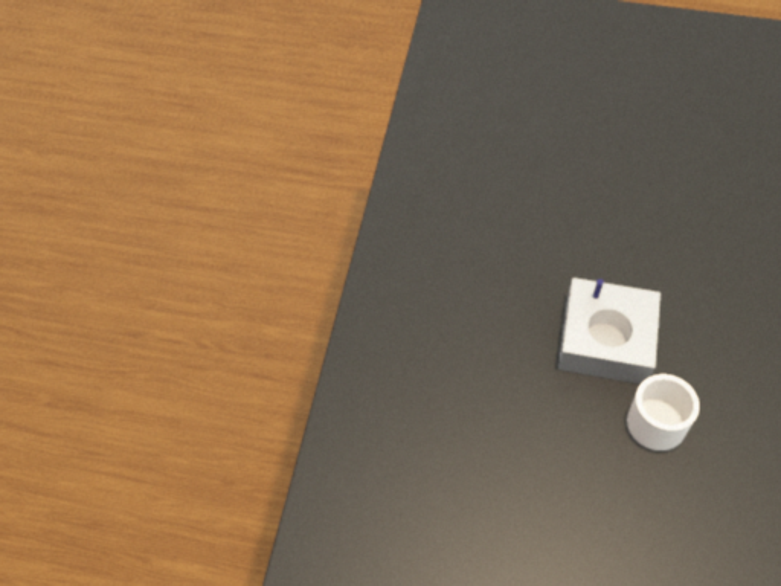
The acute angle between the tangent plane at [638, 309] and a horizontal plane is 0°.
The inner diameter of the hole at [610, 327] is 4.4 centimeters.
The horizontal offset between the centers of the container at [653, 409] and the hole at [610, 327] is 9.5 centimeters.
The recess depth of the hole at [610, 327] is 2.9 centimeters.
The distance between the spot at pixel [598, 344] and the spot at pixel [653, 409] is 8.2 centimeters.
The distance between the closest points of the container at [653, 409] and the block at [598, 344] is 1.4 centimeters.
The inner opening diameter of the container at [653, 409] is 4.8 centimeters.
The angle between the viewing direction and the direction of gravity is 34°.
